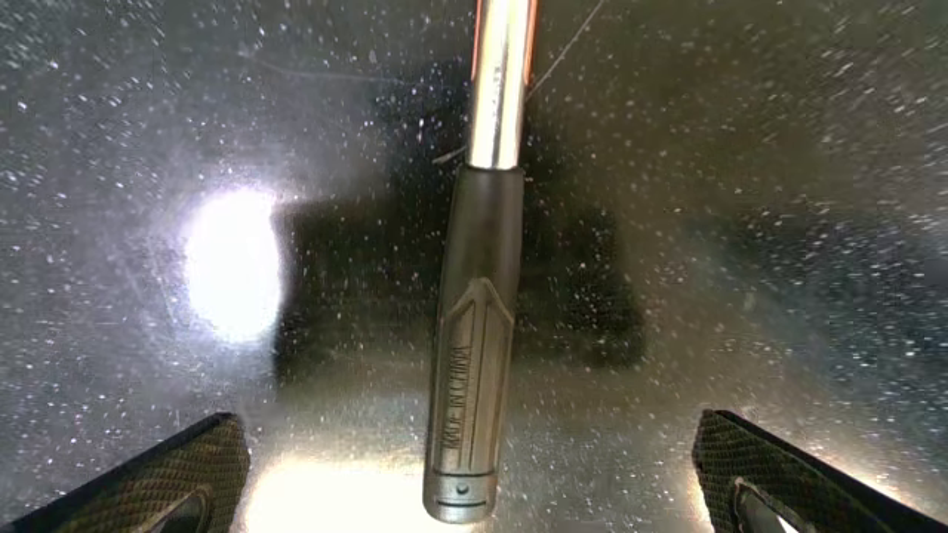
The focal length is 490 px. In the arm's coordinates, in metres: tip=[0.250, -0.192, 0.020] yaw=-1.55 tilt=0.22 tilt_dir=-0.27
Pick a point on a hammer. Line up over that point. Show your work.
Hammer: pixel (477, 333)
Where the gripper would land: (472, 417)
Error right in the picture ≈ 0.000 m
Error up in the picture ≈ 0.018 m
Picture right, in the arm's axes = (cos(yaw), sin(yaw)) = (cos(-1.55), sin(-1.55)) = (0.021, -1.000)
Picture up, in the arm's axes = (-sin(yaw), cos(yaw)) = (1.000, 0.021)
Move = error right · picture right + error up · picture up = 0.000 · (0.021, -1.000) + 0.018 · (1.000, 0.021) = (0.018, 0.000) m
Goal = tip + move = (0.250, -0.192) + (0.018, 0.000) = (0.268, -0.192) m
Distance to move = √(0.018² + 0.000²) = 0.018 m
Already lined up (within 0.02 m)? 0.018 < 0.02, so yes
